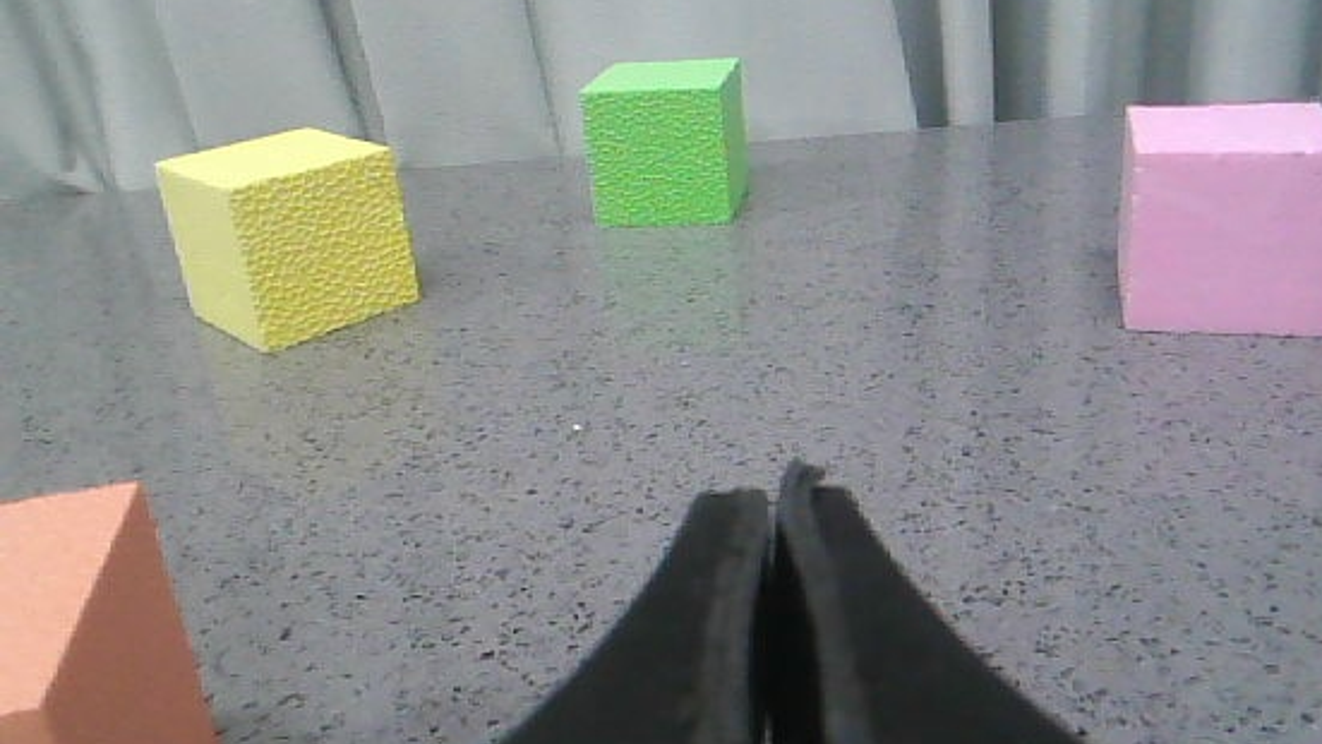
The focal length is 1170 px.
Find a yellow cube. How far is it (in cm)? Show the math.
Location: (291, 236)
Opposite edges: (181, 263), (401, 213)
Span in pixels = √((401 - 181)² + (263 - 213)²) = 226 px
True span ≈ 8.1 cm
Distance = focal length · true span / span in pixels = 1170 · 8.1 / 226 = 41.9 cm
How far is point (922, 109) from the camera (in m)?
0.66
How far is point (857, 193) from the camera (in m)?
0.54
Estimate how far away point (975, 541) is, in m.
0.28
